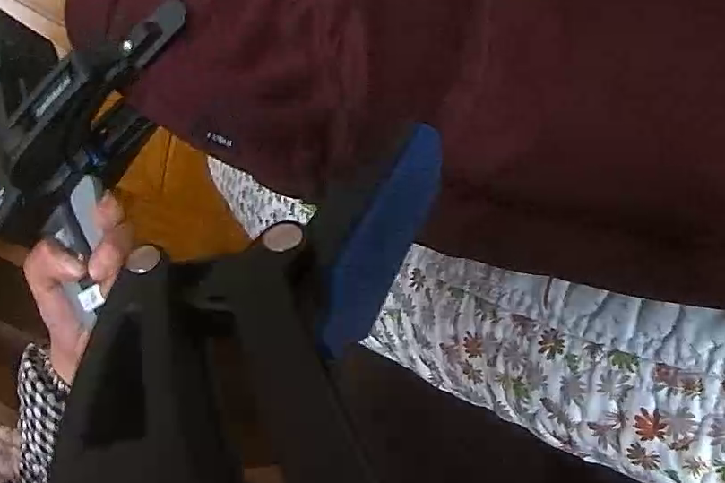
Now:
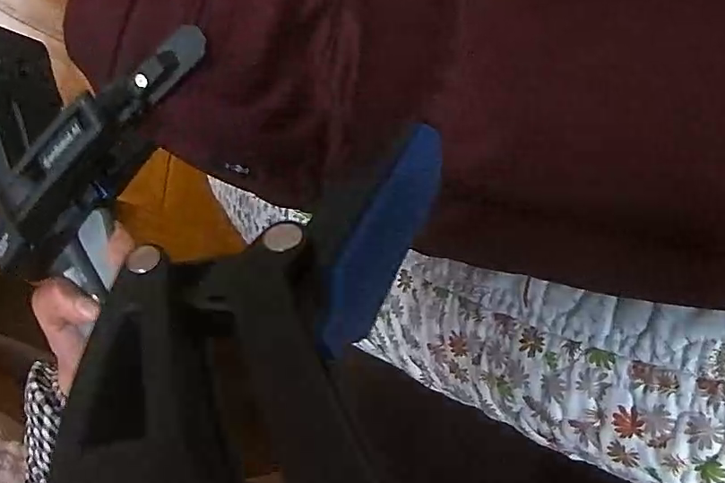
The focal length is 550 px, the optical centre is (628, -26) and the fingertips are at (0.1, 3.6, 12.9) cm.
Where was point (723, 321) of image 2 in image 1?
out of view
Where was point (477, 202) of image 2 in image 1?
[483, 201]
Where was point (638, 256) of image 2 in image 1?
[644, 256]
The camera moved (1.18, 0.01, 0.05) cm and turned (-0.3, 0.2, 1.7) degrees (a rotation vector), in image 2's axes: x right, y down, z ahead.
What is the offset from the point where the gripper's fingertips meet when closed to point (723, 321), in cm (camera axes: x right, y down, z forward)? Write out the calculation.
Match in image 1: out of view, so can't triangulate
Depth ≈ 14.9 cm
Right of the camera ≈ 3.0 cm
Down from the camera ≈ 11.1 cm
Offset = (right, down, depth) − fingertips = (3.0, 11.1, 14.9) − (0.1, 3.6, 12.9) = (2.9, 7.5, 2.0) cm
If I closed now, would that point be between the fingertips? no
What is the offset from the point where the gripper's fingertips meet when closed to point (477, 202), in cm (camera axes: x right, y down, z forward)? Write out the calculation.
Match in image 1: (483, 201)
Lens distortion: too large to triangulate
Depth ≈ 19.4 cm
Right of the camera ≈ -5.9 cm
Down from the camera ≈ 8.8 cm
Offset = (right, down, depth) − fingertips = (-5.9, 8.8, 19.4) − (0.1, 3.6, 12.9) = (-6.0, 5.2, 6.5) cm
If I closed now, would that point be between the fingertips? no
